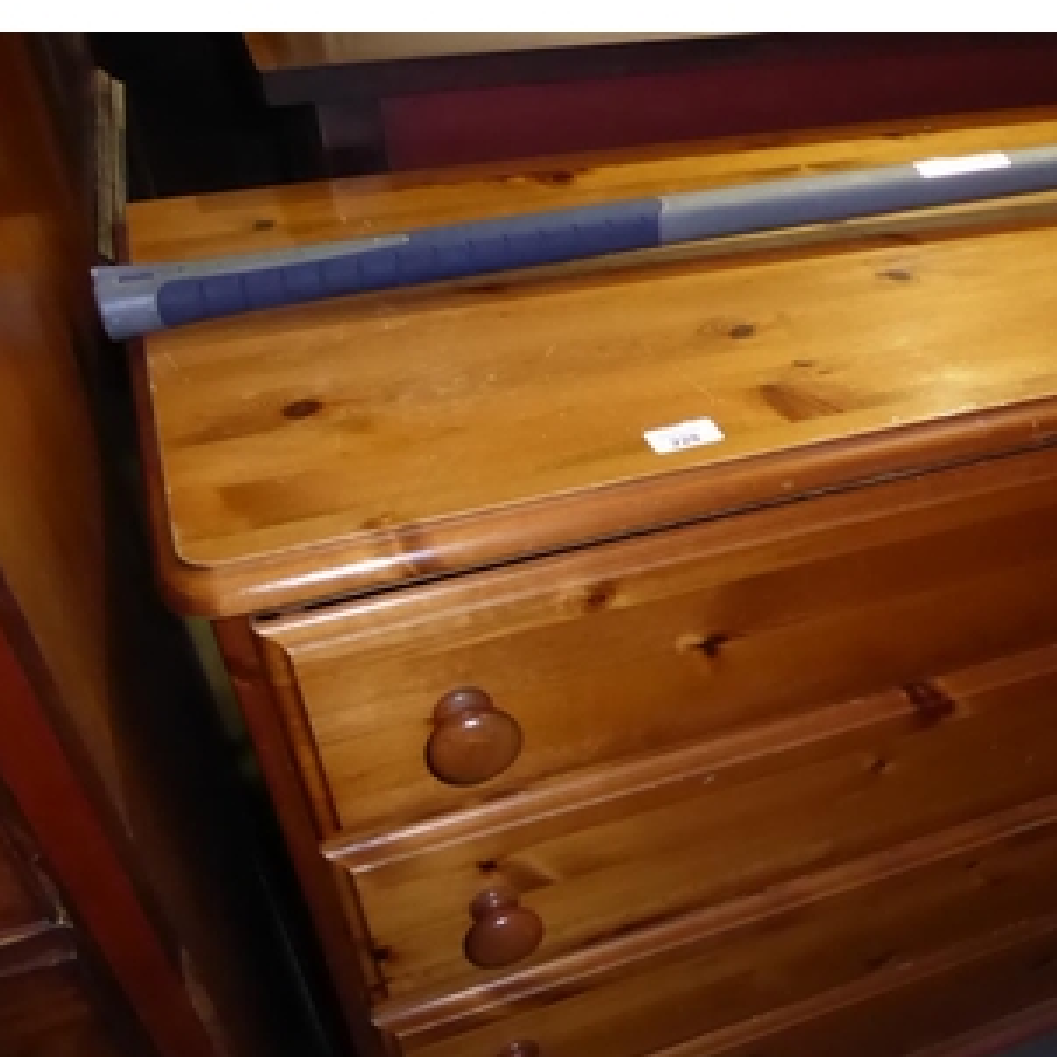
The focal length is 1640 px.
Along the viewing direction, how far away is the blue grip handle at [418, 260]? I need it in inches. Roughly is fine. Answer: 39 inches.
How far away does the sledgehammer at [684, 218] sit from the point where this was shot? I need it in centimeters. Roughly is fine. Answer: 104 centimeters.
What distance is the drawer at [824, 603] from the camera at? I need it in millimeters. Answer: 989 millimeters.
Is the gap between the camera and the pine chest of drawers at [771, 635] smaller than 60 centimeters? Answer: No.
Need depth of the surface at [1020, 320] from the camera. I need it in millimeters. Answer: 1024 millimeters.
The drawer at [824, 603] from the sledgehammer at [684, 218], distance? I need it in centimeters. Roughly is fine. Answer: 27 centimeters.
